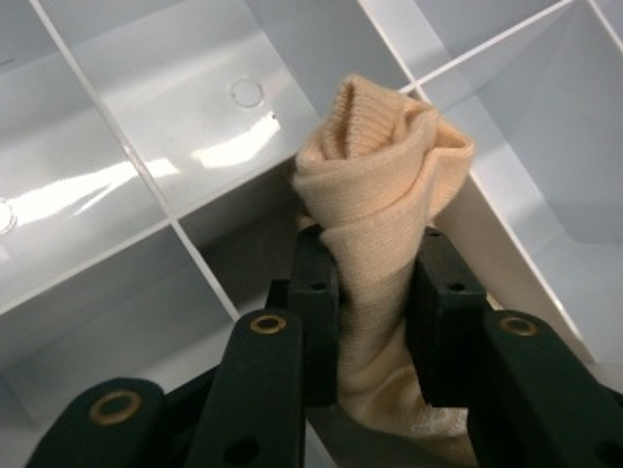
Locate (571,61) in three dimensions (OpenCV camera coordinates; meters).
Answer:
(0.078, -0.052, 0.124)

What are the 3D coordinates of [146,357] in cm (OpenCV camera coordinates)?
(-4.8, 3.6, 12.6)

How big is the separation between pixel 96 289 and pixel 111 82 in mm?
76

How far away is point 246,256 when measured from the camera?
5.35 inches

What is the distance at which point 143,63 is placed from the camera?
141 mm

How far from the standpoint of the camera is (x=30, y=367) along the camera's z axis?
4.72 inches

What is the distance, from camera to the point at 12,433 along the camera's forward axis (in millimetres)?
108

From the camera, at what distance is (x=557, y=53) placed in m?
0.126

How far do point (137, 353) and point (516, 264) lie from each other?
0.352ft

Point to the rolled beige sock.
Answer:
[372,225]

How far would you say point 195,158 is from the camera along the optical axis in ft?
0.456

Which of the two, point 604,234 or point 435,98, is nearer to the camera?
point 435,98

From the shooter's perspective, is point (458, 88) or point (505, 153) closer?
point (458, 88)

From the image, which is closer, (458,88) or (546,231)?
(458,88)

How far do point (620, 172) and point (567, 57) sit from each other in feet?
0.130

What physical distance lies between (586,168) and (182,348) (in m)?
0.144

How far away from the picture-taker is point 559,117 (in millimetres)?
137

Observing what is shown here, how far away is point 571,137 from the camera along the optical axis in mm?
138
